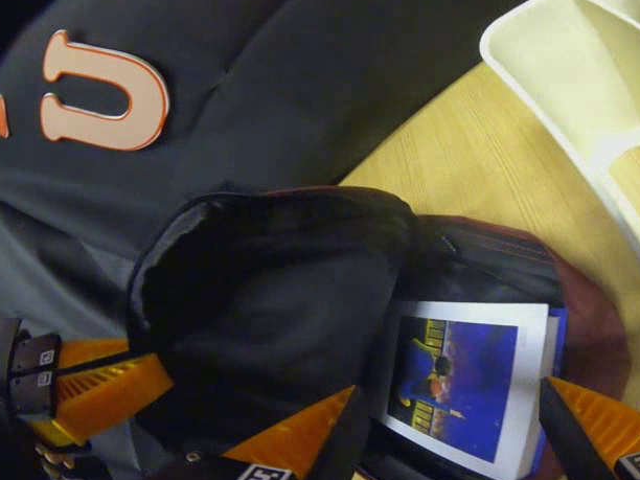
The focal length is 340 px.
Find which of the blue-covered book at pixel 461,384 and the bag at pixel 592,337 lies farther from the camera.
The blue-covered book.
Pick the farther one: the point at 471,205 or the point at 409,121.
The point at 409,121, by depth.
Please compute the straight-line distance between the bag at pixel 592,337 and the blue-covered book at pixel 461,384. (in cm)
They're about 11.3 cm apart.
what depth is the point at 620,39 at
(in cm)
Roughly 11.0 cm from the viewpoint.
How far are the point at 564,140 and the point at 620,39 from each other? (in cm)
Around 11.8 cm.
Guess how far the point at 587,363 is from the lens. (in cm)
Its depth is about 16.3 cm.
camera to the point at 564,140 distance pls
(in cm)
Roughly 11.8 cm from the viewpoint.
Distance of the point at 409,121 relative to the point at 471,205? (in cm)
About 26.9 cm, straight-line.
